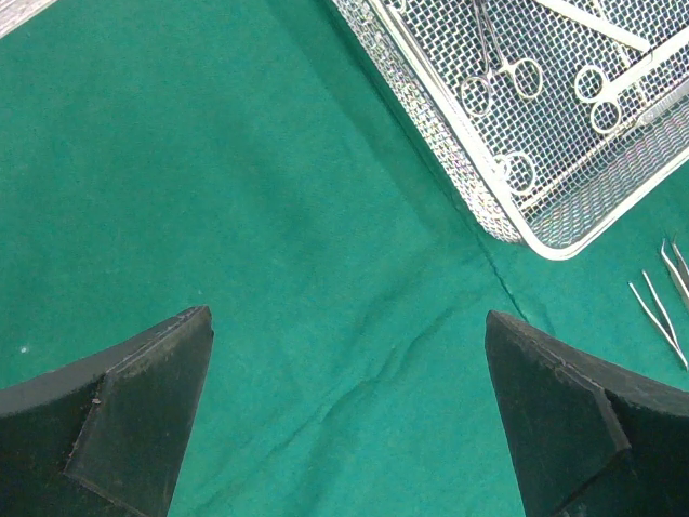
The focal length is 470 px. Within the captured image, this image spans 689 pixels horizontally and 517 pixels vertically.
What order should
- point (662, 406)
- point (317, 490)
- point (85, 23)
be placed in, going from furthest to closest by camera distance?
point (317, 490) > point (85, 23) > point (662, 406)

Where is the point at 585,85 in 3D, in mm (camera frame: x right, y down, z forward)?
(180, -129, 343)

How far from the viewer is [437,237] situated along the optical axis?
0.338 m

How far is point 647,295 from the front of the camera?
0.379m

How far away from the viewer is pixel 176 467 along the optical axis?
120mm

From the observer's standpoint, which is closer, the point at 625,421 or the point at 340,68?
the point at 625,421

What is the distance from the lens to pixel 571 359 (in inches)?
3.82

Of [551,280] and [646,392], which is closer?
[646,392]

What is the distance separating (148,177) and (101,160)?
0.095 feet

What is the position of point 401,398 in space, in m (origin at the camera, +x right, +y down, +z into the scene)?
(0.043, 0.104, 0.345)

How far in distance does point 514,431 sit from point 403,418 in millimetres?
238

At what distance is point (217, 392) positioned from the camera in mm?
318

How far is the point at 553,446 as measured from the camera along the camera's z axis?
9.7 cm

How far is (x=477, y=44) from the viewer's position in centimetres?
32.5

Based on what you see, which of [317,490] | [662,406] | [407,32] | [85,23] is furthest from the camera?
[317,490]

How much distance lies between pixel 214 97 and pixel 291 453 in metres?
0.248

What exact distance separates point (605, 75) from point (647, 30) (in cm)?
5.3

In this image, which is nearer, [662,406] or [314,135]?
[662,406]

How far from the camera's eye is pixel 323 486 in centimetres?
34.0

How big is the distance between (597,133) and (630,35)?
7.7 cm

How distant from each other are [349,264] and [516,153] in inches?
5.69

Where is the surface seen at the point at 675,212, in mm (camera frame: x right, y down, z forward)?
(273, -38, 377)

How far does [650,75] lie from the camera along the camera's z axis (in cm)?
35.4
